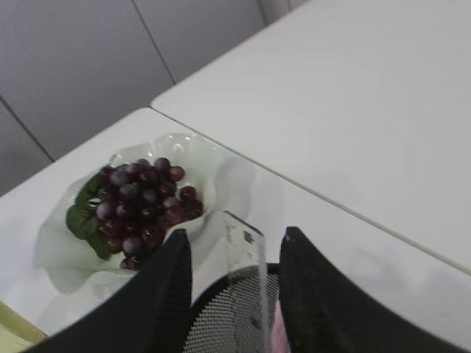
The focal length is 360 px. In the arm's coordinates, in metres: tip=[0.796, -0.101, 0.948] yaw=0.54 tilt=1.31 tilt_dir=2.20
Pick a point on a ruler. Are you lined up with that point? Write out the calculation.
Ruler: pixel (246, 268)
Where the gripper would land if lowered straight down: (280, 329)
Gap right in the image: about -0.008 m
Gap up in the image: about 0.019 m
Image right, in the arm's axes = (cos(yaw), sin(yaw)) = (cos(0.54), sin(0.54)) = (0.858, 0.514)
Image up, in the arm's axes = (-sin(yaw), cos(yaw)) = (-0.514, 0.858)
Move = gap right * image right + gap up * image up = -0.008 * (0.858, 0.514) + 0.019 * (-0.514, 0.858) = (-0.017, 0.012) m
Target = tip + move = (0.796, -0.101) + (-0.017, 0.012) = (0.779, -0.089) m
Distance to move = sqrt((-0.017)^2 + 0.012^2) = 0.021 m
Lined up (within 0.02 m)? 0.021 >= 0.02, so no
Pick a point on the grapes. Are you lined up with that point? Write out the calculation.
Grapes: pixel (140, 204)
Where the gripper would land if lowered straight down: (280, 329)
Gap right in the image: about -0.142 m
Gap up in the image: about 0.181 m
Image right, in the arm's axes = (cos(yaw), sin(yaw)) = (cos(0.54), sin(0.54)) = (0.858, 0.514)
Image up, in the arm's axes = (-sin(yaw), cos(yaw)) = (-0.514, 0.858)
Move = gap right * image right + gap up * image up = -0.142 * (0.858, 0.514) + 0.181 * (-0.514, 0.858) = (-0.215, 0.082) m
Target = tip + move = (0.796, -0.101) + (-0.215, 0.082) = (0.581, -0.019) m
Distance to move = sqrt((-0.215)^2 + 0.082^2) = 0.230 m
Lined up (within 0.02 m)? 0.230 >= 0.02, so no
